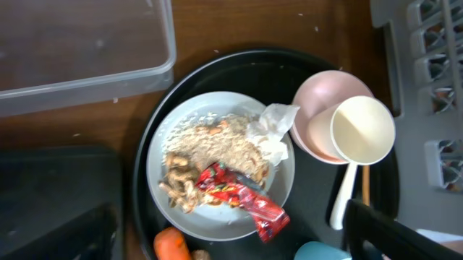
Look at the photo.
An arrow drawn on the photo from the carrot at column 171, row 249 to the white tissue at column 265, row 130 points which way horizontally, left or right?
Right
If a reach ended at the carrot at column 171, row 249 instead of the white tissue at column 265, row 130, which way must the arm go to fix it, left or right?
Right
